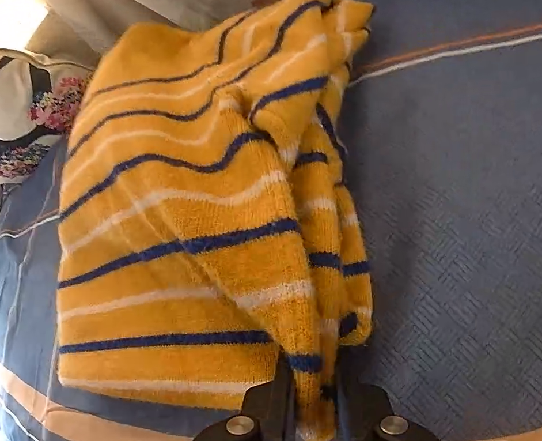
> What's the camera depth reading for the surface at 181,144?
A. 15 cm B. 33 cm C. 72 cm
A. 15 cm
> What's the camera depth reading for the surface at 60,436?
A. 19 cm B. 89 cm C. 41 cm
A. 19 cm
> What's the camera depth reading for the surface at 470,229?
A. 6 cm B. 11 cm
B. 11 cm
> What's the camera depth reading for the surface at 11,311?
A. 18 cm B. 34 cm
B. 34 cm
